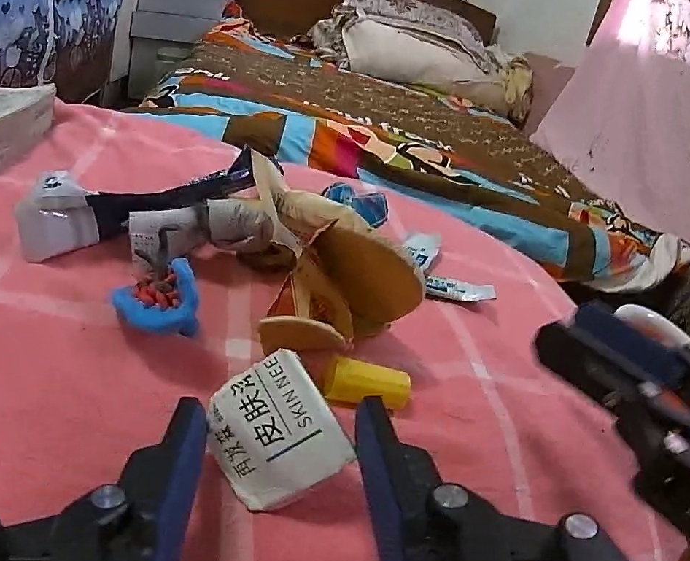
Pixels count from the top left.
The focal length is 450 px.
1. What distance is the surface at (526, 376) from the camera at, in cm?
Looks like 21.4 cm.
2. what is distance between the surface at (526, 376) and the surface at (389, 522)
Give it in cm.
The distance is about 15.9 cm.
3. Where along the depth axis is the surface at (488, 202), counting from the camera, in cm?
Roughly 69.7 cm from the viewpoint.
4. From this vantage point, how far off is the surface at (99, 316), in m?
Around 0.150 m.
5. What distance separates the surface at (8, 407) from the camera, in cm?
10.8 cm.
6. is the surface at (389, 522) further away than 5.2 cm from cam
yes
